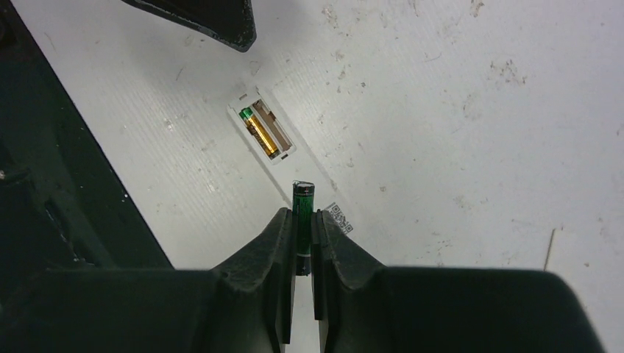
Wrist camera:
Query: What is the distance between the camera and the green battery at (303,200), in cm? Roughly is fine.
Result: 14 cm
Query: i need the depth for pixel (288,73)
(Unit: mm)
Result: 276 mm
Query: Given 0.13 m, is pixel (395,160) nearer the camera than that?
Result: No
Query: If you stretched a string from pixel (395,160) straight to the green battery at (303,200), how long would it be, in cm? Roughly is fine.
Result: 17 cm
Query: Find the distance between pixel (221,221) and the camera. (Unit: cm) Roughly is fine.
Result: 28 cm
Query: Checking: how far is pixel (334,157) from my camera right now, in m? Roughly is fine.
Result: 0.28 m
